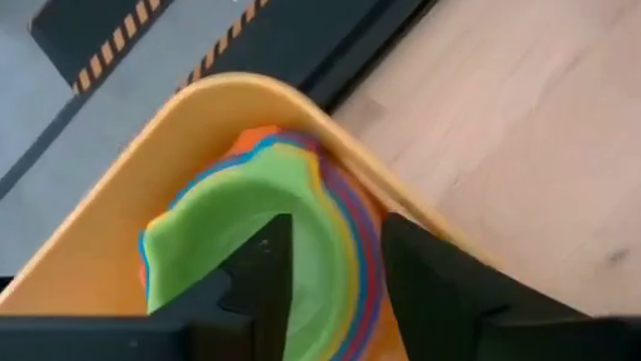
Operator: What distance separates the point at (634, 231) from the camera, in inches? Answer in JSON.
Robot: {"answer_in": 5.9}
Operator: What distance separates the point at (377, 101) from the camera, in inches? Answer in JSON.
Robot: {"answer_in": 7.4}
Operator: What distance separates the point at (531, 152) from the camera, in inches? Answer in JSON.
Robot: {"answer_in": 6.5}
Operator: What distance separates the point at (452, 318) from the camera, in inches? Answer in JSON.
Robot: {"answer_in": 2.7}
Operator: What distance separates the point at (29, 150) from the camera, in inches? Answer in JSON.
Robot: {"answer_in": 54.9}
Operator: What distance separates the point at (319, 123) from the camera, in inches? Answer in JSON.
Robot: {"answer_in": 4.3}
